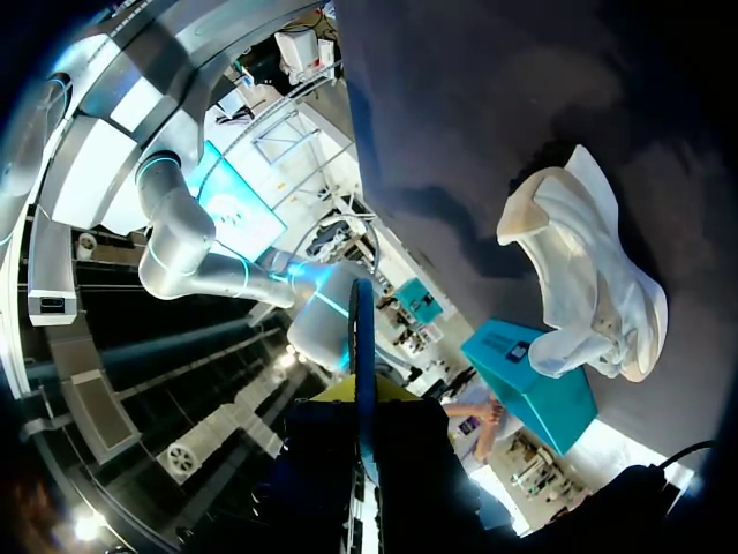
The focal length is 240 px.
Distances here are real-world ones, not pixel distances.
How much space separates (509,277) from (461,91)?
356 mm

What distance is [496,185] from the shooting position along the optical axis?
282 millimetres

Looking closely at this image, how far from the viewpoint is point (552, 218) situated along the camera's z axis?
13.5cm

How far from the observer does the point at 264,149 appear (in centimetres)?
274.3

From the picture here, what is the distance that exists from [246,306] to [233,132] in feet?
18.63

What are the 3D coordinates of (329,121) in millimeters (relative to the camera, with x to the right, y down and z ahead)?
(-489, -2057, 2608)

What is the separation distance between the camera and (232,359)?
5.12 m

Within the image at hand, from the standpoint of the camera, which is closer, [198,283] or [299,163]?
[198,283]

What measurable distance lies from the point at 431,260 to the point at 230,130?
9.563 feet

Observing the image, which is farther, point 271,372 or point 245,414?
point 271,372

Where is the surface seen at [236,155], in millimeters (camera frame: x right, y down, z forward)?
(-1750, -1709, 2610)

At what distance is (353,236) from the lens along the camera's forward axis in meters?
4.54

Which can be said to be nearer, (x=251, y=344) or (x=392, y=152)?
(x=392, y=152)

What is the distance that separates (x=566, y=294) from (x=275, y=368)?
7.27 metres

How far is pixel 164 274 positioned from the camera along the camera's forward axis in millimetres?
324

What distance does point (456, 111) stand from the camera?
234 mm

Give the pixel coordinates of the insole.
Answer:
(363, 347)

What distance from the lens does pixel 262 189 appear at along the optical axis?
3148mm
